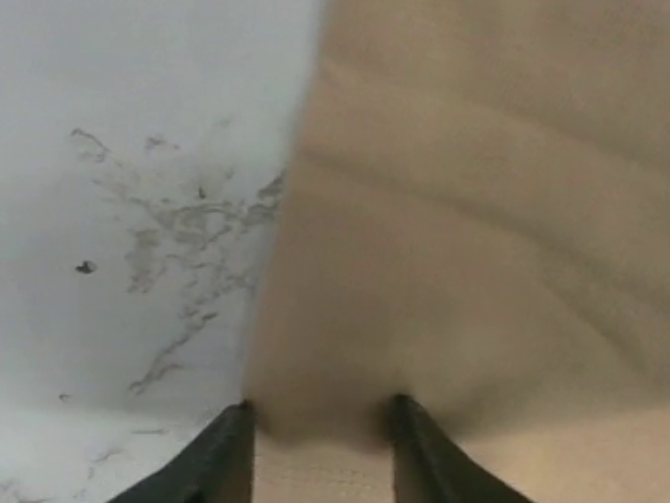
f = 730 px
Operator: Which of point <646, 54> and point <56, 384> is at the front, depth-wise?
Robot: Point <646, 54>
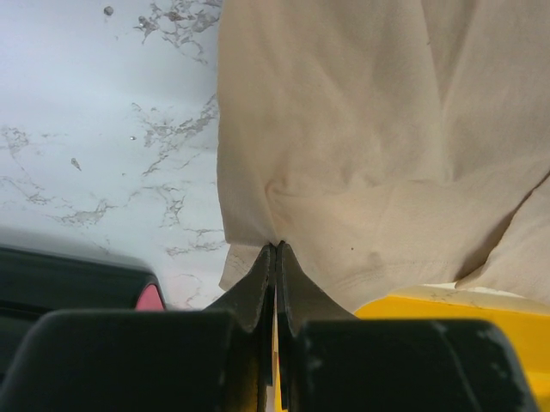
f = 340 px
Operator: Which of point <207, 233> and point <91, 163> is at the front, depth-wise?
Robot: Point <91, 163>
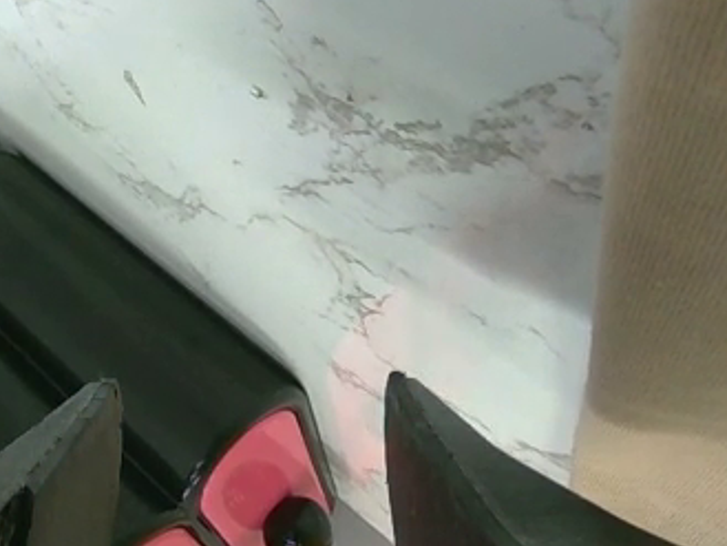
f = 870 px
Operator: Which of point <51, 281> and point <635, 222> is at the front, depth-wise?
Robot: Point <635, 222>
